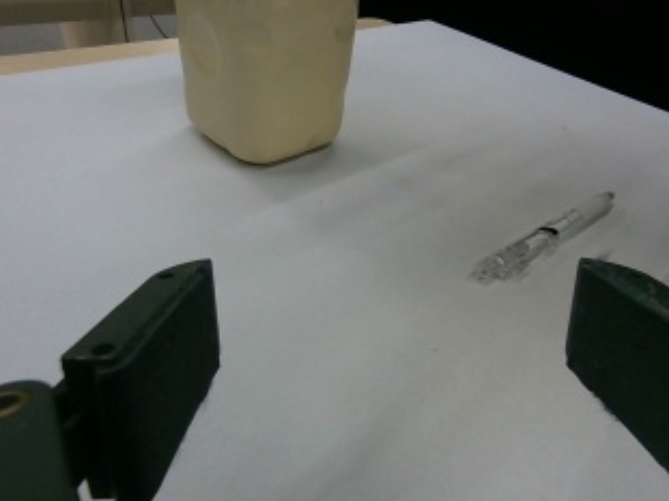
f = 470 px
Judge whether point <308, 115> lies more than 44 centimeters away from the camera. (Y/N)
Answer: N.
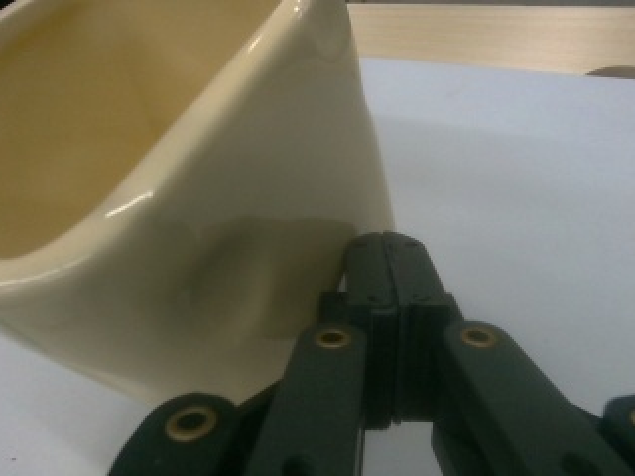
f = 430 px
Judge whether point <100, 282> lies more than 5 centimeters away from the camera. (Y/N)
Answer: Y.
